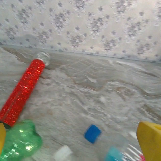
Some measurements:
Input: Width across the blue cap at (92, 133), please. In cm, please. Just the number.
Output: 2.3
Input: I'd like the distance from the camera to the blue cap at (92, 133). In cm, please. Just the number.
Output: 24.0
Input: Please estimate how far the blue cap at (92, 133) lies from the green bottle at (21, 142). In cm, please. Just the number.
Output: 12.4
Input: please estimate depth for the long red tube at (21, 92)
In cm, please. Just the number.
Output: 29.5
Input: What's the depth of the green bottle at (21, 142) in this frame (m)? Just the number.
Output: 0.214
